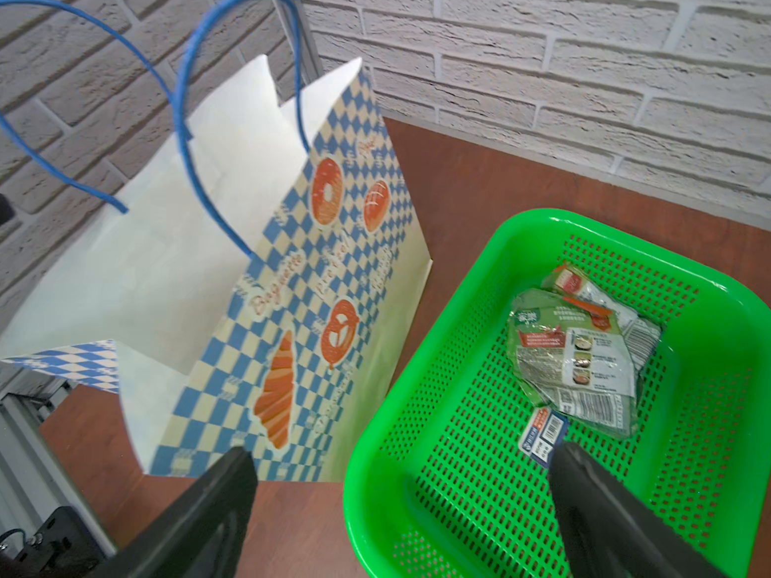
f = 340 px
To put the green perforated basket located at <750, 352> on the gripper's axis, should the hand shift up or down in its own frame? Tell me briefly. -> You'd move down.
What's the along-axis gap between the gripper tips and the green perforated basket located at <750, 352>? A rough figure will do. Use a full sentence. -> The approach-axis offset between the TCP and the green perforated basket located at <750, 352> is 180 millimeters.
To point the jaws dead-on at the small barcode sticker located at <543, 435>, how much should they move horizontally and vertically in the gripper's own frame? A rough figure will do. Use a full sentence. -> It's 145 millimeters to the right and 216 millimeters down in the gripper's frame.
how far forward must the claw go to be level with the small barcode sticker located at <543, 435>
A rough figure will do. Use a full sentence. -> Only counting the approach direction, the small barcode sticker located at <543, 435> is forward of the fingertip plane by 188 millimeters.
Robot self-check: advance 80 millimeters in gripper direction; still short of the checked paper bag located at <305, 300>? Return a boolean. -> true
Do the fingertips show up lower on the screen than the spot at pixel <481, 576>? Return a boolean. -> False.
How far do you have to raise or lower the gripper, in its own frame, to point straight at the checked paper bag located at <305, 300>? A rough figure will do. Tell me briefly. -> The gripper should go 33 millimeters down.
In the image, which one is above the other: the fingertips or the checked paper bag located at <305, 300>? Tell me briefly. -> The checked paper bag located at <305, 300> appears above the fingertips in the image.
